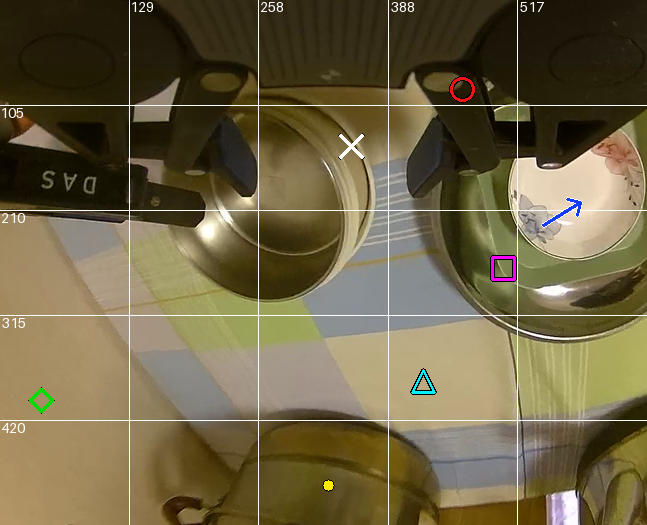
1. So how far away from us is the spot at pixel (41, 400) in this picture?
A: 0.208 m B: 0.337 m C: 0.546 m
B
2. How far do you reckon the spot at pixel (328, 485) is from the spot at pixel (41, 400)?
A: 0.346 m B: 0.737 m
A
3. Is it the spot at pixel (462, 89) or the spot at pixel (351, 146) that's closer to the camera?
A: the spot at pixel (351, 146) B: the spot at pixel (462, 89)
B
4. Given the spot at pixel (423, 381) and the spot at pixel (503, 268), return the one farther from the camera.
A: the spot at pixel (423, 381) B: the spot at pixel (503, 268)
A
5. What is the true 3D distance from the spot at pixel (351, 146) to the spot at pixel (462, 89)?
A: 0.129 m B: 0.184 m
A
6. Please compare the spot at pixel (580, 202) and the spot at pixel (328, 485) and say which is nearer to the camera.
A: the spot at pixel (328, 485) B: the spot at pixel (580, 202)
B
